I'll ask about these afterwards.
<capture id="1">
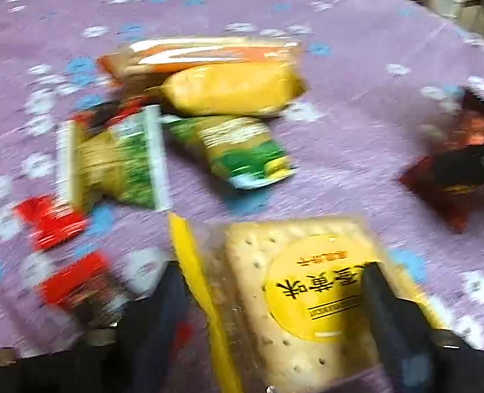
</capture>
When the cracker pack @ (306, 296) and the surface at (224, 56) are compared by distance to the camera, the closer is the cracker pack @ (306, 296).
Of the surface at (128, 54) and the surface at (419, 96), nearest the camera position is the surface at (128, 54).
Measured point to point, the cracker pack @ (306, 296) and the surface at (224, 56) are 14.4 centimetres apart.
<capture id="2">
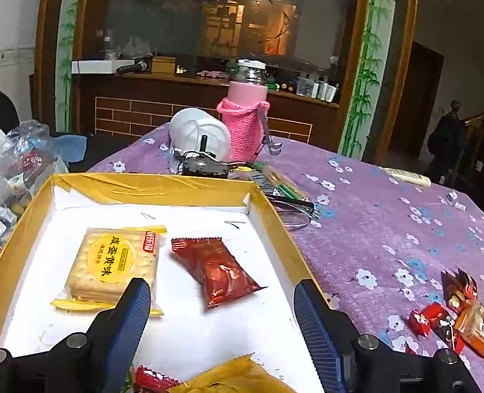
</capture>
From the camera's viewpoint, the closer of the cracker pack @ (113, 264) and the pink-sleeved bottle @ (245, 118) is the cracker pack.
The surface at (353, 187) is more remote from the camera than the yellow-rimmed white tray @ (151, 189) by 21.7 centimetres.
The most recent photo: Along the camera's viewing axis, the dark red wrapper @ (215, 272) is 21.3 centimetres out.
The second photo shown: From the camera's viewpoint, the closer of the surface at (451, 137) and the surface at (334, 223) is the surface at (334, 223).
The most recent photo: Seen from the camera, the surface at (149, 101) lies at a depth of 116.0 centimetres.
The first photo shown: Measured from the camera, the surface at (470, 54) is 31.3 centimetres away.
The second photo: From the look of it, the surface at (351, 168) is 60.7 centimetres from the camera.
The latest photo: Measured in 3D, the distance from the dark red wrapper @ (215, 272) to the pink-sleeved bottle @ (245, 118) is 32.5 centimetres.
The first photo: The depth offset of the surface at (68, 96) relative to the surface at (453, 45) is -8.1 centimetres.
